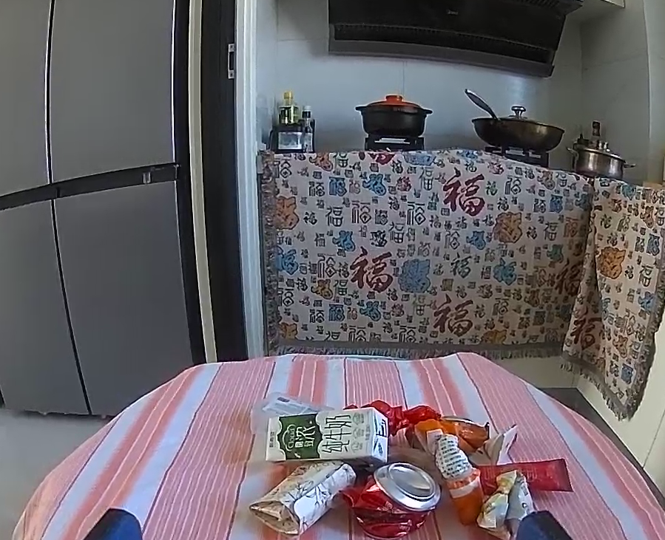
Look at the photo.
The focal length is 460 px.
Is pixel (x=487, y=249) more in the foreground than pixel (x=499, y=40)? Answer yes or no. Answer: yes
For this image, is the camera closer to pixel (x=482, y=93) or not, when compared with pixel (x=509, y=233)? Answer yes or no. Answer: no
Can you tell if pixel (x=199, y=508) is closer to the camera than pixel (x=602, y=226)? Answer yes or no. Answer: yes
